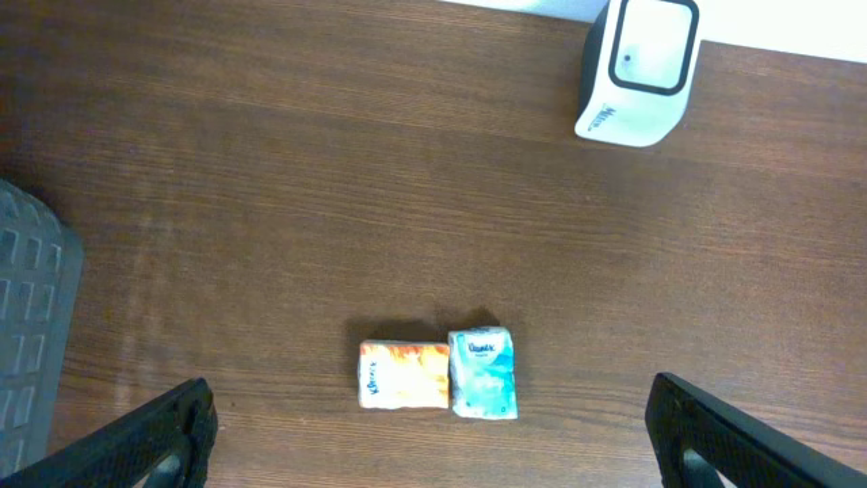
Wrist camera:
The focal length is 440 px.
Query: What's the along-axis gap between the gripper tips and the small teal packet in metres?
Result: 0.222 metres
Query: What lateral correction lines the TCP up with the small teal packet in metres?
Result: Right by 0.040 metres
